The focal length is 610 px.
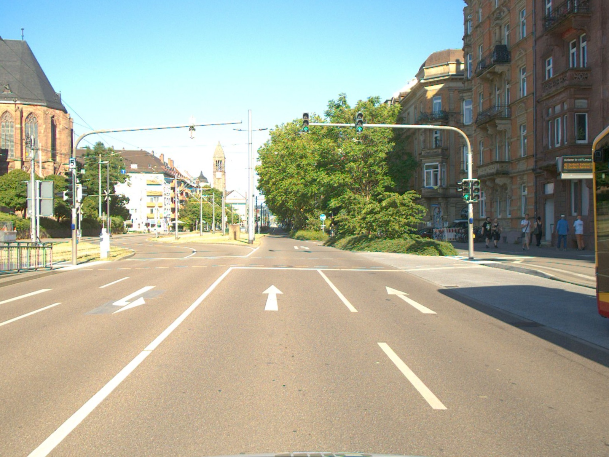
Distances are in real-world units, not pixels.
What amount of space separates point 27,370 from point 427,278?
13.3 m

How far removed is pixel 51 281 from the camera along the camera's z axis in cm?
1791

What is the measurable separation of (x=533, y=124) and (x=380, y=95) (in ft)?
112

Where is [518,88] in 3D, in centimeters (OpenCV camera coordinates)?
(1409, -877, 4064)

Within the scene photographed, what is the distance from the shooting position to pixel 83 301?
1300 cm

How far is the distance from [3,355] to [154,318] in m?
3.03

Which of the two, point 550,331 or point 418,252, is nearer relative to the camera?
point 550,331

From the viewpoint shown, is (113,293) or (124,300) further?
(113,293)

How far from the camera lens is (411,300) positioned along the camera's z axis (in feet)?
42.9

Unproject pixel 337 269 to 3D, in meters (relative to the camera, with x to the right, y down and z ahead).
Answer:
(1.10, 1.33, 20.92)

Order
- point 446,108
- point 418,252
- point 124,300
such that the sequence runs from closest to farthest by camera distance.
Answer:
point 124,300, point 418,252, point 446,108

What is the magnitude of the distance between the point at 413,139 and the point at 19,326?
65123mm

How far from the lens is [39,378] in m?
6.26

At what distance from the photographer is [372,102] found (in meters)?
72.1

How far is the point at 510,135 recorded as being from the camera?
42814 mm

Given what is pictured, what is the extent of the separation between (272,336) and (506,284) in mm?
9039

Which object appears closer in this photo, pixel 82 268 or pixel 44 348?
pixel 44 348

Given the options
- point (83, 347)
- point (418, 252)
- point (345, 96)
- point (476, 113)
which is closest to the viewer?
point (83, 347)

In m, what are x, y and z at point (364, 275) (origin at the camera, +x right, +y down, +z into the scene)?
(1.82, 1.38, 18.74)

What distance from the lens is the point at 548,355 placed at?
7.64m

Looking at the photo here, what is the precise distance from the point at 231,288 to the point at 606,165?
8.62 metres

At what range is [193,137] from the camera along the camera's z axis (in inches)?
1012

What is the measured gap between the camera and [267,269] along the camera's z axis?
67.1 ft
